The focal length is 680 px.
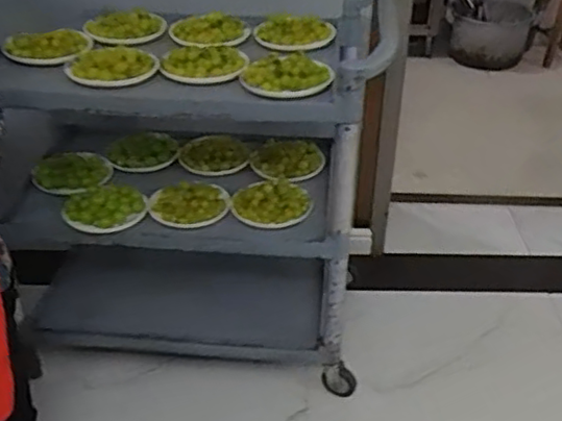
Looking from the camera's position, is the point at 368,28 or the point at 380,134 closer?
the point at 368,28

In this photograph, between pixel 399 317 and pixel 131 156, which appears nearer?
pixel 131 156

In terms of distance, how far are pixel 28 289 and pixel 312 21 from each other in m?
1.21

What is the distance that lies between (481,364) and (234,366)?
70.1 cm

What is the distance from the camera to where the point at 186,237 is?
1.61m

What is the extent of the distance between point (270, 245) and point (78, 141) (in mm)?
666

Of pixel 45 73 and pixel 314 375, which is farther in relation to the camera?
pixel 314 375

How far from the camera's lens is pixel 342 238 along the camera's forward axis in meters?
1.54

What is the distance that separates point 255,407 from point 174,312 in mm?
341

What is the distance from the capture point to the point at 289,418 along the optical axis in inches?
71.70

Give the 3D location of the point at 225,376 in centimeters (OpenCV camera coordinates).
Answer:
(-15.1, 45.5, 187.3)

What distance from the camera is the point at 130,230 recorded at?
1.61m

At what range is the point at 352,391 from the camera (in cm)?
182.8

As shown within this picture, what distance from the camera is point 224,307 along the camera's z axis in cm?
187.3

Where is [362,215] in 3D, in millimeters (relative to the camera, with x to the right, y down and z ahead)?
(271, 16, 2268)

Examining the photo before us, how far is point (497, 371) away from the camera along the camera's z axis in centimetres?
191.1

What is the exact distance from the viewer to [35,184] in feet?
5.71

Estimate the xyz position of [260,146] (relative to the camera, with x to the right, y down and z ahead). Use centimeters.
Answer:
(-5.8, -17.9, 190.7)

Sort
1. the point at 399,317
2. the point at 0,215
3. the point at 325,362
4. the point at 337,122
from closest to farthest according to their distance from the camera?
the point at 337,122, the point at 0,215, the point at 325,362, the point at 399,317

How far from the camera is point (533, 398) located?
6.032 feet

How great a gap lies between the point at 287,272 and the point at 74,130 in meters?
0.70

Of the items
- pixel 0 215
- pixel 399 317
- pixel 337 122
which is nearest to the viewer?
pixel 337 122

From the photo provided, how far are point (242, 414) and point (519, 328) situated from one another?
0.87m
